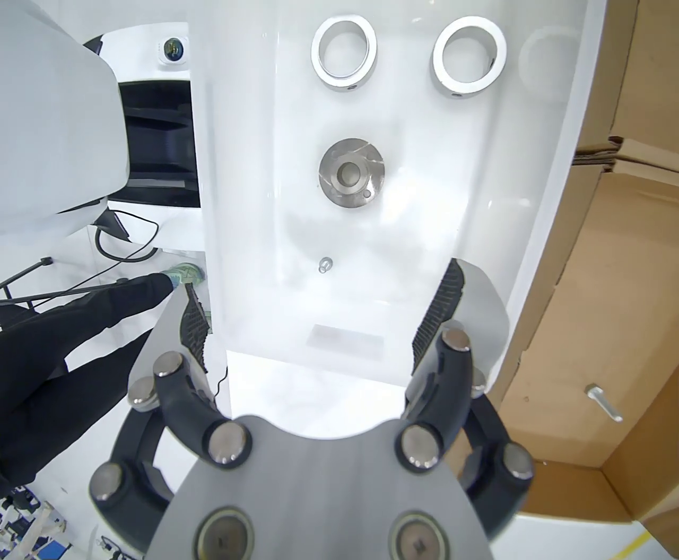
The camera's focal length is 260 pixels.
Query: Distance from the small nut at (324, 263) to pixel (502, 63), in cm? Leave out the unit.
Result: 21.2
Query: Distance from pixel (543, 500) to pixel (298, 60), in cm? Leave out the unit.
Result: 48.5
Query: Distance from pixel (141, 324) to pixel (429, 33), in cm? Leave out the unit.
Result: 166.0
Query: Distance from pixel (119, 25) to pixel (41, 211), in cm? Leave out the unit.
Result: 113.4
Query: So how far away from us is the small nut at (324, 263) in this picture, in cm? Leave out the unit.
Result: 26.0
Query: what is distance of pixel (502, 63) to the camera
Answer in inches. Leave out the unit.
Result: 6.4
